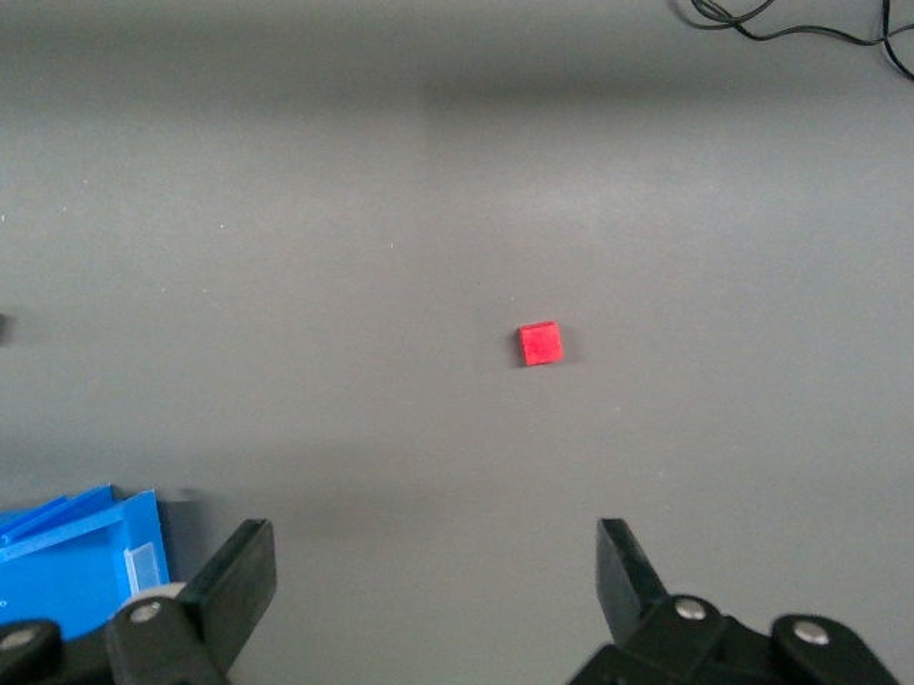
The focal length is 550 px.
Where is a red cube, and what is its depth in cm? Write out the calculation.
Location: (540, 338)
Endpoints: (537, 322), (545, 363)
Apparent size = sqrt((545 - 537)^2 + (363 - 322)^2) = 42 px
Real size: about 4.3 cm
Depth = focal length * real size / apparent size = 550 * 4.3 / 42 = 56.3 cm
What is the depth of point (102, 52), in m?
0.555
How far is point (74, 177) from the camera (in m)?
0.569
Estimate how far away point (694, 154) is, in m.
0.557
